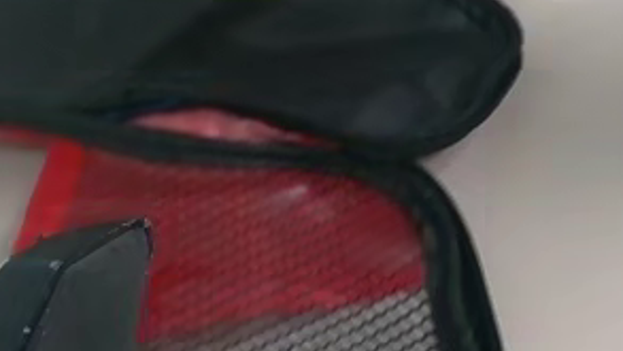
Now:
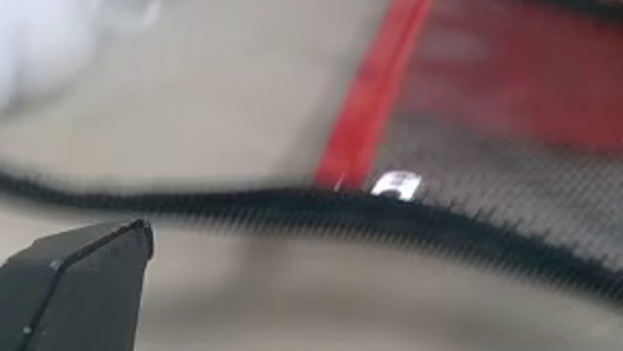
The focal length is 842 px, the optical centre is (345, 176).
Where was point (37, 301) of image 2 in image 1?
on the gripper
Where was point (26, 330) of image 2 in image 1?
on the gripper
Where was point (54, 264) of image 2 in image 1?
on the gripper
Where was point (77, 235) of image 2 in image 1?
on the gripper
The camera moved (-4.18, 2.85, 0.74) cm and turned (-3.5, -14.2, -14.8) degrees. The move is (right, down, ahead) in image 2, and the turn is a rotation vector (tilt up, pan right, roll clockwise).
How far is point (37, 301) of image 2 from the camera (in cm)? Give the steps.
Match in image 1: it moves with the camera, so can't triangulate
Depth by eye ≈ 7.2 cm
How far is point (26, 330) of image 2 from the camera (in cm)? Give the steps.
Match in image 1: it moves with the camera, so can't triangulate
Depth by eye ≈ 6.8 cm
